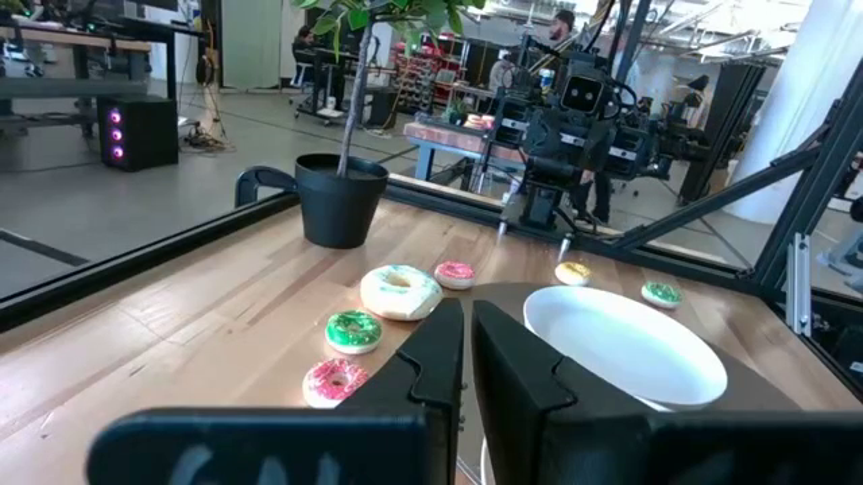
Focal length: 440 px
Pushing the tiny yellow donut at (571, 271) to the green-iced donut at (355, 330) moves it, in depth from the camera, closer
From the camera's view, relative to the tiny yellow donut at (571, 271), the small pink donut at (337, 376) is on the left.
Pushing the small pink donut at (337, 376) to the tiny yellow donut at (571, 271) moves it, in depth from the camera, farther
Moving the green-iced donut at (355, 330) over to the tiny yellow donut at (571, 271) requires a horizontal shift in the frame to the right.
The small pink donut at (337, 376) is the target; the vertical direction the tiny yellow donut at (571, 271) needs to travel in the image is down.
